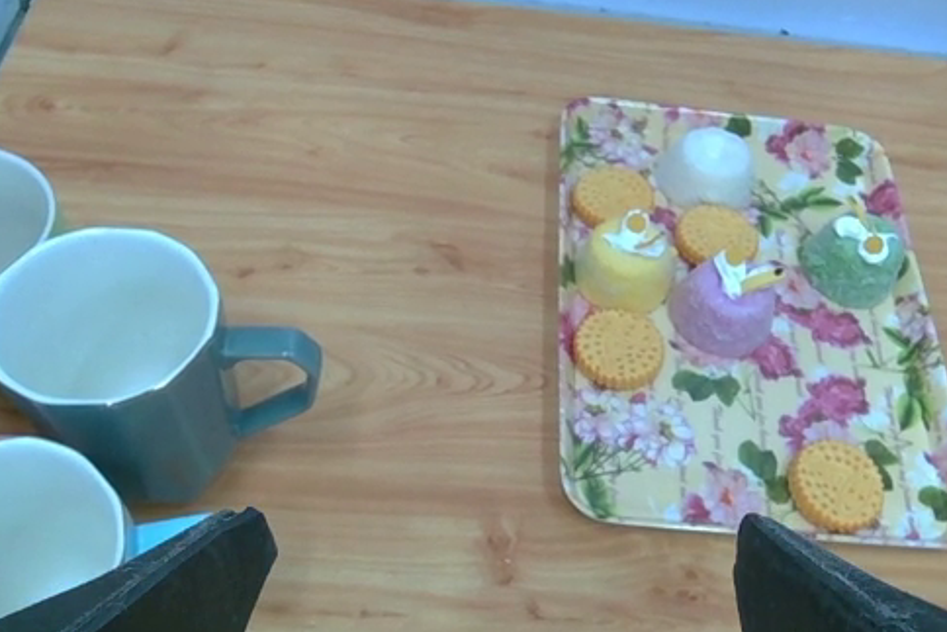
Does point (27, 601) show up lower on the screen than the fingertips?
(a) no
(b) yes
b
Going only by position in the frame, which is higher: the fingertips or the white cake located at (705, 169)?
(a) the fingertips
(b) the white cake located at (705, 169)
b
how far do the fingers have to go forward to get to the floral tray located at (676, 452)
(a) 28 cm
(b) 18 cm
b
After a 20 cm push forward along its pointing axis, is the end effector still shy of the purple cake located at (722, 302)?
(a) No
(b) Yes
b
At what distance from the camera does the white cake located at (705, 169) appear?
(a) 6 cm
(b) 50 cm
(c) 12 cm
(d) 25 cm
b
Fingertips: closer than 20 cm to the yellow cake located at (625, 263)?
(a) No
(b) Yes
a
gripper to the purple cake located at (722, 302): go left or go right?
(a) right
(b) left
a
